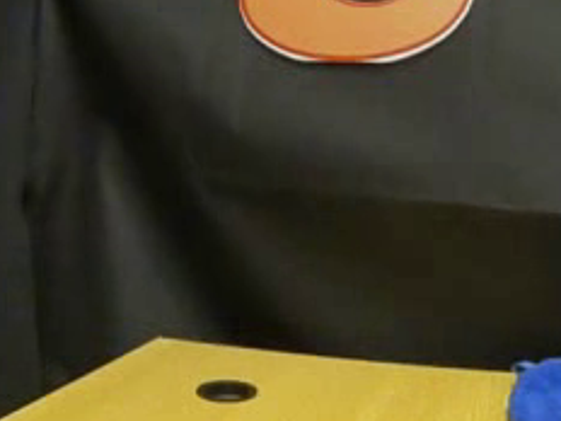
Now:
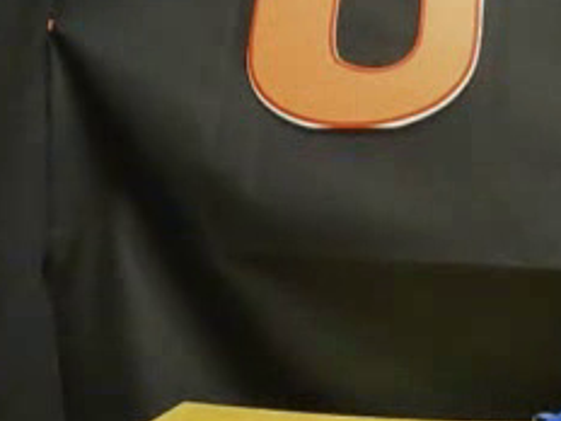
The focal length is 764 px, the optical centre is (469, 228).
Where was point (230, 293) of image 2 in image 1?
[210, 225]
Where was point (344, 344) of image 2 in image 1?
[324, 284]
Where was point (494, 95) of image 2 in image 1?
[488, 34]
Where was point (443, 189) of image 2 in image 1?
[432, 128]
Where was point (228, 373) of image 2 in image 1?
[203, 306]
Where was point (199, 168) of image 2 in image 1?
[185, 101]
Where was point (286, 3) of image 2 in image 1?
out of view
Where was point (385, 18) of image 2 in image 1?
out of view
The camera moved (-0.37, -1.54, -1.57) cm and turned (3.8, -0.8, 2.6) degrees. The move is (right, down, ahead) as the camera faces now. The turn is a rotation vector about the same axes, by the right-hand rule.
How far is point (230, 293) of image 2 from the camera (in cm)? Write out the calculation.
Same point in image 1: (210, 225)
Lens distortion: too large to triangulate
Depth ≈ 81.4 cm
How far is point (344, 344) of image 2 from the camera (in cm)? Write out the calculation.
Same point in image 1: (324, 284)
Lens distortion: too large to triangulate
Depth ≈ 78.9 cm
